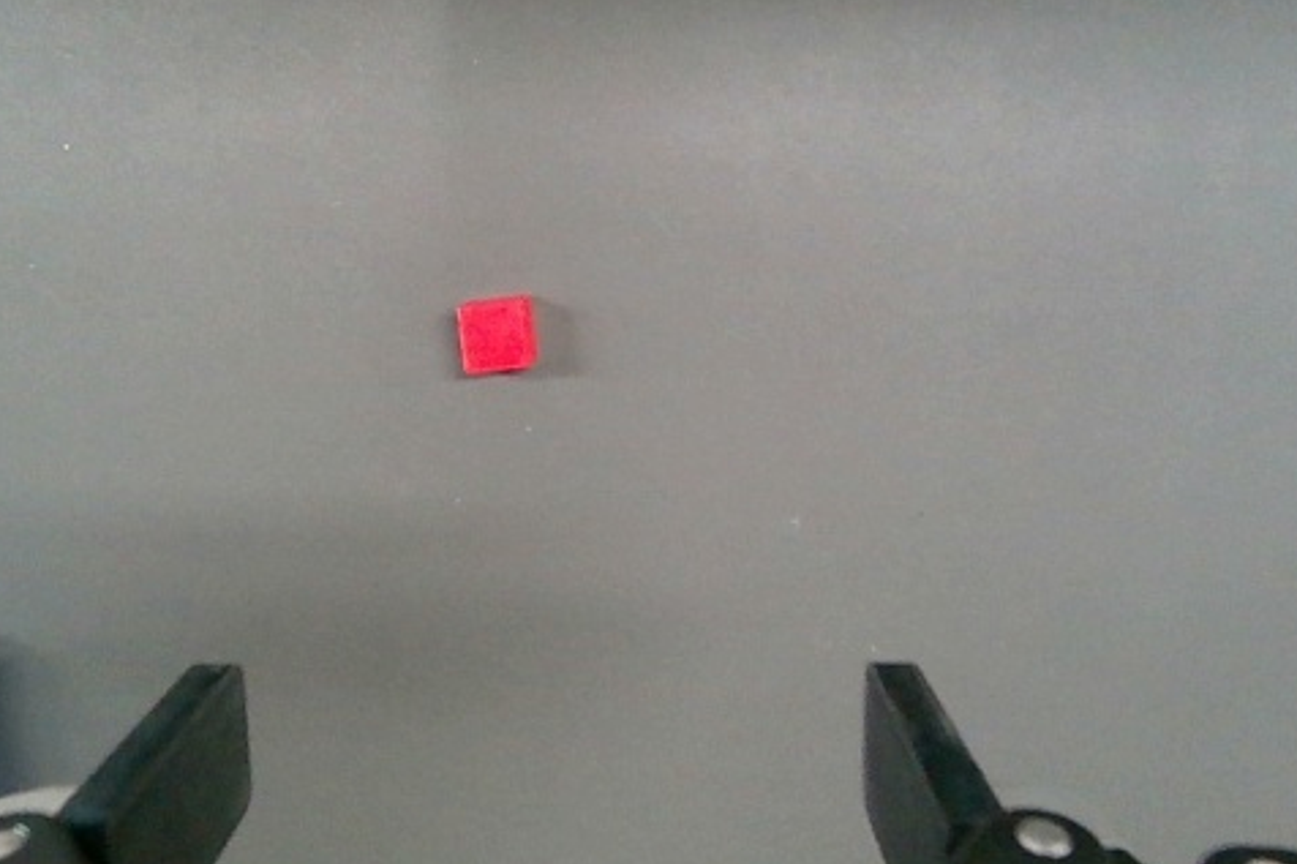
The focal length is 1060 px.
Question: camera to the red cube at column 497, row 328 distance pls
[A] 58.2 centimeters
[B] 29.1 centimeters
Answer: A

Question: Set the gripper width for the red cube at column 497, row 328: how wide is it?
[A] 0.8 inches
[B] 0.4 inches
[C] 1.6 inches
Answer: C

